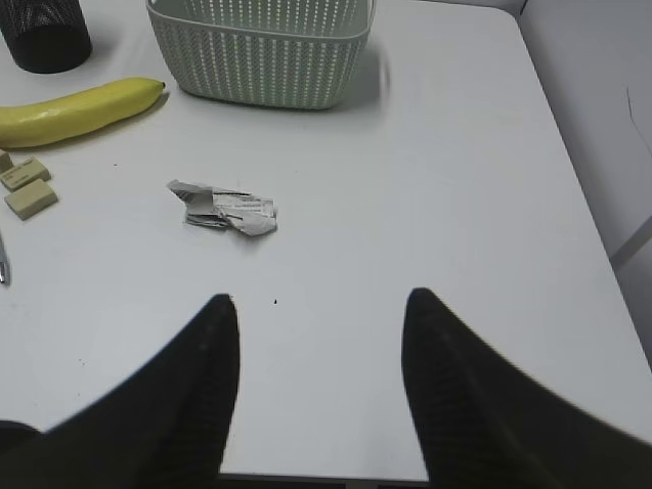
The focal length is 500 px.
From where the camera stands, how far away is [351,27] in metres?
0.552

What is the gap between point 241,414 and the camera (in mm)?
328

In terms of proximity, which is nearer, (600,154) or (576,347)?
(576,347)

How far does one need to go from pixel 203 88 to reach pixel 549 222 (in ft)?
1.146

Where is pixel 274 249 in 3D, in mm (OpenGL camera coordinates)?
(-41, -4, -403)

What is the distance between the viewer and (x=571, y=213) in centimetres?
45.6

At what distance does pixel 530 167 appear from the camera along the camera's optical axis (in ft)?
1.591

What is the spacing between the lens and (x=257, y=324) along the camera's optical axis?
14.34 inches

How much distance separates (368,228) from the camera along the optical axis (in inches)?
16.69

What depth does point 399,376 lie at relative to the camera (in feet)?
1.156

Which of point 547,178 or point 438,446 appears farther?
point 547,178

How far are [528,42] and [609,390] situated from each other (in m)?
0.472

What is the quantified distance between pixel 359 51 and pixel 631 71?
0.273m

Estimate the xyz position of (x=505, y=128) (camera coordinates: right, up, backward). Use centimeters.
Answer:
(18.4, 12.0, -51.4)

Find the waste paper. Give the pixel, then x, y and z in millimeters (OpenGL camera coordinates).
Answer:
[223,209], at (-83, 29, -405)

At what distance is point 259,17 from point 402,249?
12.93 inches

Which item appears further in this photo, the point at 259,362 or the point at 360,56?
the point at 360,56

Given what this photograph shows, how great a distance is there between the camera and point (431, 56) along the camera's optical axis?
57.6 centimetres
